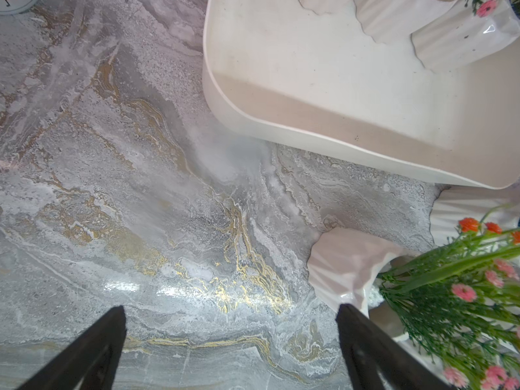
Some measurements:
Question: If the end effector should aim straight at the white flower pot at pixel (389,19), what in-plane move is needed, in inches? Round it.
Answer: right 7 inches, up 5 inches

